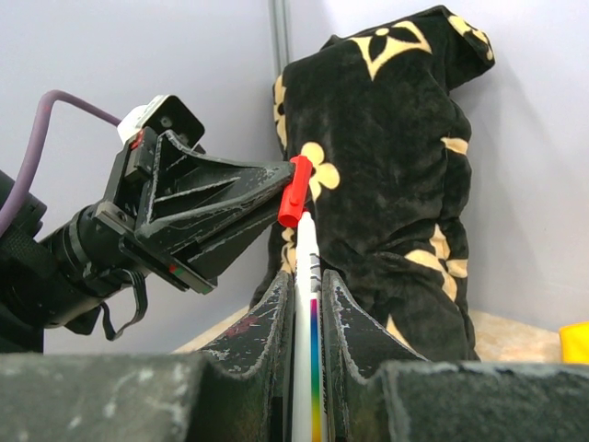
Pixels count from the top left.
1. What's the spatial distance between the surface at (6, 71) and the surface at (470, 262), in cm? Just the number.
80.1
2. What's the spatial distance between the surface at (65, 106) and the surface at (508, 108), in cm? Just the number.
69.4
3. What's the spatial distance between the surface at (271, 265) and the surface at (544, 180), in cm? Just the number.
49.9
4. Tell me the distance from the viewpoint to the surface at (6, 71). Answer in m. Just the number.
0.531
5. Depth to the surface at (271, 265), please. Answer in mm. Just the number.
737
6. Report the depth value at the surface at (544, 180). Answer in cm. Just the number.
64.3
